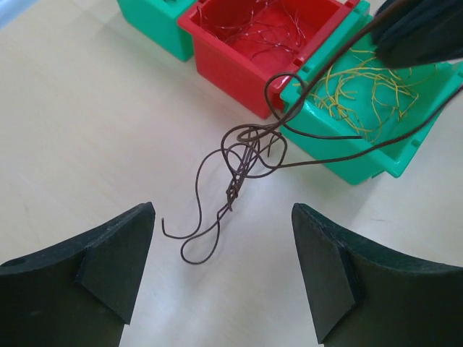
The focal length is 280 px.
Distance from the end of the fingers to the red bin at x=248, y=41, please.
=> 26.2 centimetres
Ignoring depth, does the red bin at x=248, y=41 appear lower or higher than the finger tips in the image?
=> higher
